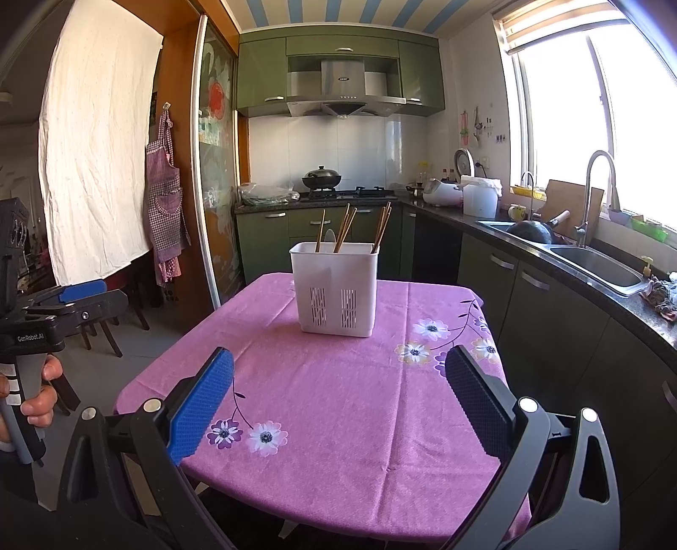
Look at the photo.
So how far away from us is the point at (507, 230) in this picture? [millimetres] Depth: 946mm.
So how far away from us is the point at (369, 379) in this picture? [millimetres] Depth: 357mm.
So how far away from us is the point at (417, 419) in this picture? [millimetres] Depth: 281mm.
So how far away from us is the point at (323, 65) in this picture? [millimetres] Depth: 1613mm.
So how far away from us is the point at (123, 196) in this picture? [millimetres] Depth: 907mm.
So how far away from us is the point at (372, 77) in this picture? [millimetres] Depth: 1910mm.
What's the z-distance of the point at (425, 182) from the camera? [millimetres] It's roughly 2146mm from the lens.
